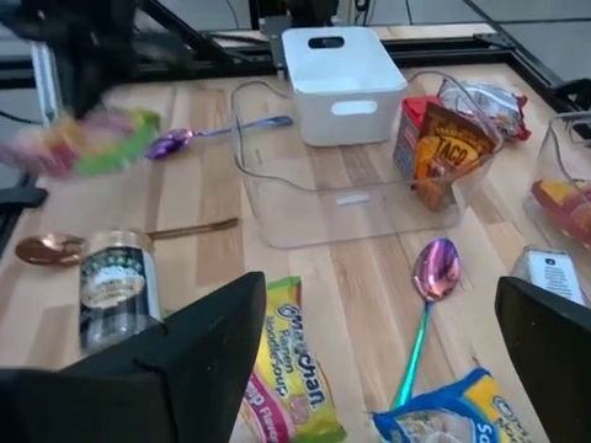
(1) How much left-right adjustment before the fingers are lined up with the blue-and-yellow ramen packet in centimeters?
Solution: right 6.8 centimetres
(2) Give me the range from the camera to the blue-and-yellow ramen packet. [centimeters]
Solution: 27.9 centimetres
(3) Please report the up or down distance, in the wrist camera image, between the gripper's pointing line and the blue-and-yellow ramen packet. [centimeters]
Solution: down 16.7 centimetres
